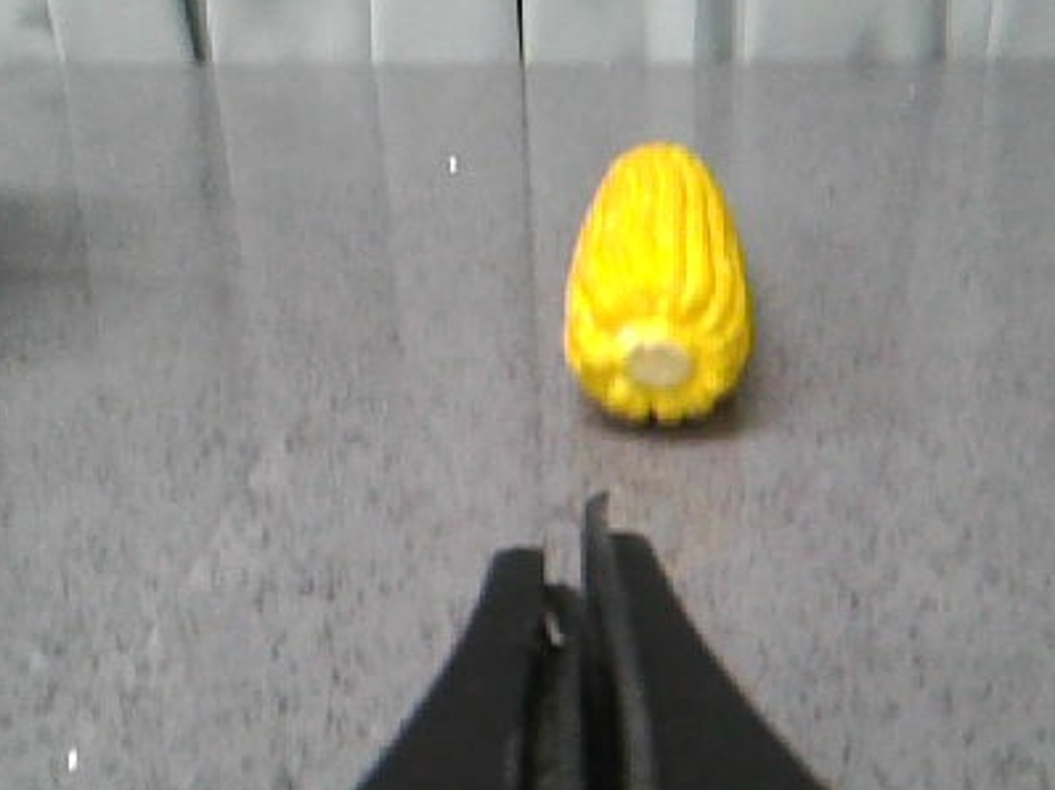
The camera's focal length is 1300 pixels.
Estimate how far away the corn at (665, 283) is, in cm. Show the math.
Physical size ≈ 4.9 cm
Edge pixels: (568, 283), (748, 283)
Size in the image = 748 - 568 = 180 px
Distance = focal length × physical size / size in the image = 1300 × 4.9 / 180 = 35.4 cm
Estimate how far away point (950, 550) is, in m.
0.300
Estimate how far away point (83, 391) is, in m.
0.390
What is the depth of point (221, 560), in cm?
30.6
